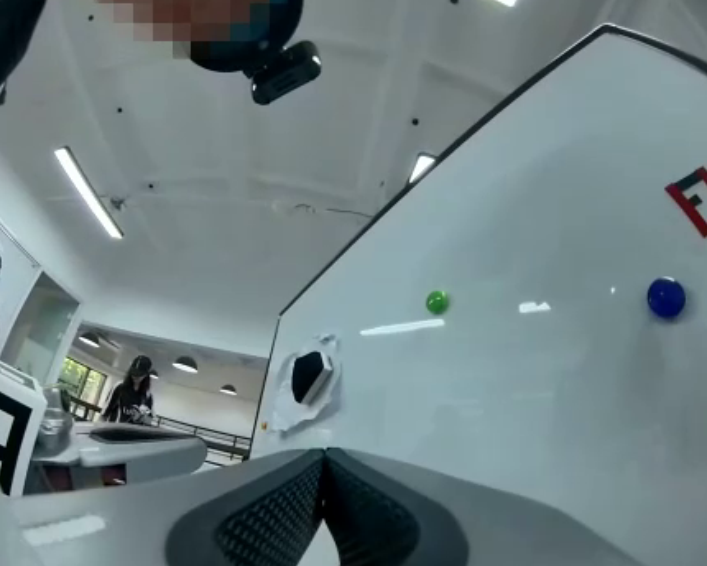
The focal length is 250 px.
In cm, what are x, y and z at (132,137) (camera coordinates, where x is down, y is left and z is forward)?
(-182.8, 247.6, 209.4)

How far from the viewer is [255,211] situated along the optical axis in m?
2.995

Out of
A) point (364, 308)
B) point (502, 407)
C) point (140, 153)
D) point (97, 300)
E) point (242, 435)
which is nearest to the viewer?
point (502, 407)

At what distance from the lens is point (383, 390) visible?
323 mm

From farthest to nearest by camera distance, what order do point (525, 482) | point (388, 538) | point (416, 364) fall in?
1. point (416, 364)
2. point (525, 482)
3. point (388, 538)

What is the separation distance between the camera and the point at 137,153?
226.8cm

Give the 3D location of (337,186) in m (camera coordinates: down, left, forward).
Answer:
(-1.100, 0.164, 2.794)

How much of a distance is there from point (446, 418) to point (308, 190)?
2.977 m

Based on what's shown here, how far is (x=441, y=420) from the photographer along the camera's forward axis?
230 millimetres

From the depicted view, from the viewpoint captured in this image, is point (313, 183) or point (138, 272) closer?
point (313, 183)

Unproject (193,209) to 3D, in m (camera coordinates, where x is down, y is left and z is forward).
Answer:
(-1.053, 2.110, 2.931)

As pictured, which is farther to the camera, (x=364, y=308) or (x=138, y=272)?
(x=138, y=272)

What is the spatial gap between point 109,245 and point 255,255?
8.651 ft

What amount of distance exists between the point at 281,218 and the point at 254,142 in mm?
978

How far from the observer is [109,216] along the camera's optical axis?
1.983 meters

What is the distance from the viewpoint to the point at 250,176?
8.920 feet

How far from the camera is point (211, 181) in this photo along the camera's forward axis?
2.729 meters

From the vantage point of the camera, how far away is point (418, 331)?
32.2cm

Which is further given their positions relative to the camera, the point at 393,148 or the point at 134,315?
the point at 134,315

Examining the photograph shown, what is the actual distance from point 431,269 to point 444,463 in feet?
0.810

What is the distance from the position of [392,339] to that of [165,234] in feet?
13.825

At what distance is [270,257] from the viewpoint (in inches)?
144.23

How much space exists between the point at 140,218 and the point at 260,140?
221.5 cm
